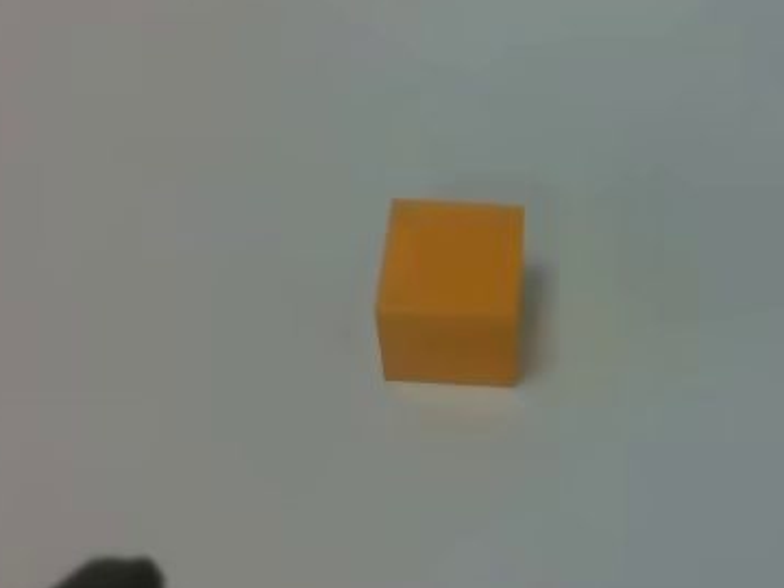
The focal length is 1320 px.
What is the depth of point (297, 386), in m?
0.40
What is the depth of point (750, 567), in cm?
37.1
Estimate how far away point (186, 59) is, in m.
0.48
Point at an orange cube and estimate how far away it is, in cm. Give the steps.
Location: (451, 290)
Edge pixels: (447, 385), (453, 202)
Size in the image = √((453 - 447)² + (385 - 202)²) = 183 px
Real size ≈ 5.5 cm
Distance = focal length · real size / size in the image = 1320 · 5.5 / 183 = 39.7 cm
